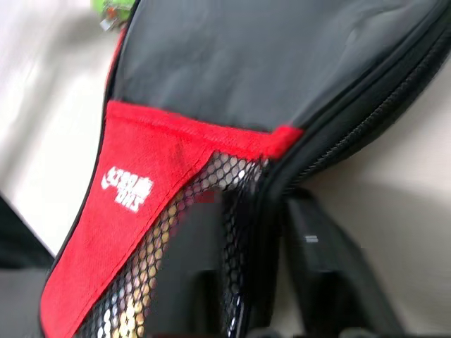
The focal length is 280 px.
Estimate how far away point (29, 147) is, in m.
0.28
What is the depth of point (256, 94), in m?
0.11
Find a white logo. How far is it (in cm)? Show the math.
Position in the image: (134, 188)
Opposite edges: (116, 202), (132, 174)
Span in the image = sqrt((132 - 116)^2 + (202 - 174)^2) = 32 px
Physical span ≈ 1.5 cm
Depth = focal length * physical span / span in the image = 280 * 1.5 / 32 = 13.1 cm
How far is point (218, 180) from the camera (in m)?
0.10
